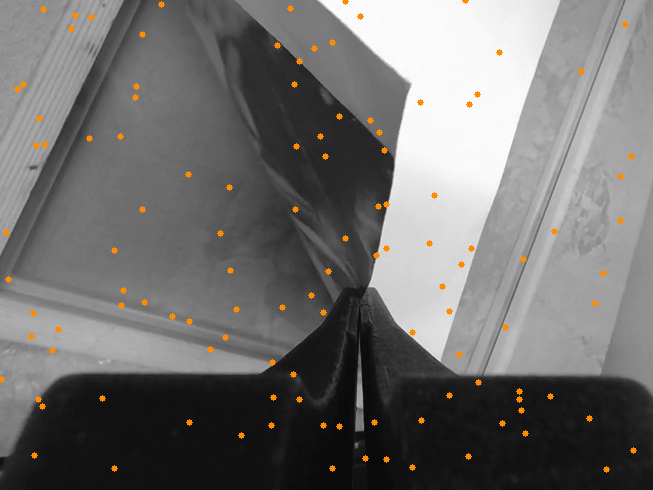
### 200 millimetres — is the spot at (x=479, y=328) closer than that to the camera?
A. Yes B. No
B

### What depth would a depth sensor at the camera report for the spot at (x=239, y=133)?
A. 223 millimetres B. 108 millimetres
A

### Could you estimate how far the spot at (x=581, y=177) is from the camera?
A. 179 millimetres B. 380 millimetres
B

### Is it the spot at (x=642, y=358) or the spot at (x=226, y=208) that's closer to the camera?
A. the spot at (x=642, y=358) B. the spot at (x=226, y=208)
B

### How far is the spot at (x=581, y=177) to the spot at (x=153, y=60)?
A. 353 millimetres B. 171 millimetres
A

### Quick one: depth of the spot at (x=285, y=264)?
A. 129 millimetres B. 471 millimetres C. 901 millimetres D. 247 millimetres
D

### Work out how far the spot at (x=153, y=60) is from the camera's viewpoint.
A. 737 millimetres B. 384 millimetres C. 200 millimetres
C

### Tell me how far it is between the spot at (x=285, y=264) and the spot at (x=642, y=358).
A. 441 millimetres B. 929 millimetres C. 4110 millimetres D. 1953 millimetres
A

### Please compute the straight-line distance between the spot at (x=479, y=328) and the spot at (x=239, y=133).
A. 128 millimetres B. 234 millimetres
B

